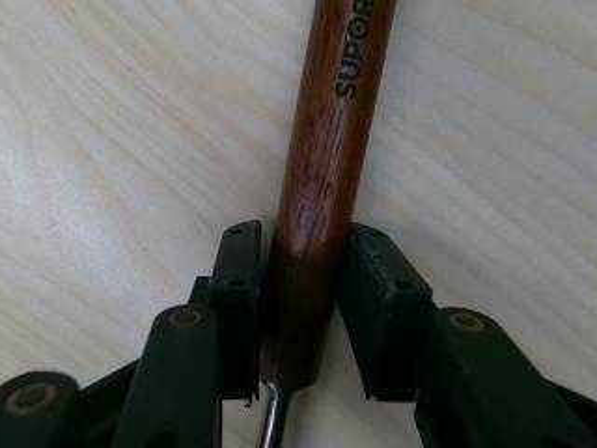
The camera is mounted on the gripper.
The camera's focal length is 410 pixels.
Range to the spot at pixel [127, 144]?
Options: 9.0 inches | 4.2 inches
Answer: 4.2 inches
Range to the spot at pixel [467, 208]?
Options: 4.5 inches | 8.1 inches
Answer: 4.5 inches
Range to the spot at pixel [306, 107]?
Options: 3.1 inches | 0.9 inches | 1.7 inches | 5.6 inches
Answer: 3.1 inches
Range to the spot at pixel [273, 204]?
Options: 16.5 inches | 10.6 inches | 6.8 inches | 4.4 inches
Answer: 4.4 inches
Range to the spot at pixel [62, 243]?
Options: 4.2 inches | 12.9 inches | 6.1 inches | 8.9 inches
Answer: 4.2 inches
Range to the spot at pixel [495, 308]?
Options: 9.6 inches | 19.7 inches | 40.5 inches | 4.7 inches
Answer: 4.7 inches
